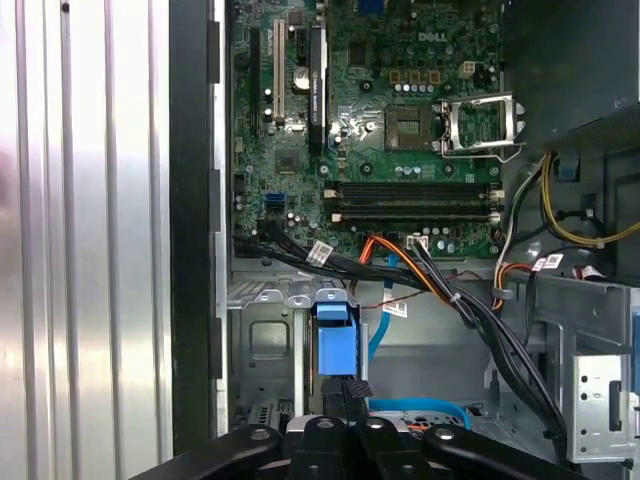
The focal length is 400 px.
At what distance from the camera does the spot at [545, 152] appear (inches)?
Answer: Depth: 13.6 in.
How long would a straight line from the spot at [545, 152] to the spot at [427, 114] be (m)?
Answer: Straight line: 0.108 m.
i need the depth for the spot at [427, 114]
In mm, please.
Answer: Depth: 357 mm.
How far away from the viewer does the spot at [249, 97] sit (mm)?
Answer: Depth: 351 mm.
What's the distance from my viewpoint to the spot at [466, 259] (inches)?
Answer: The spot at [466, 259] sits about 14.7 in away.
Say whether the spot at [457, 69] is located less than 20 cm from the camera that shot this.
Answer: No.
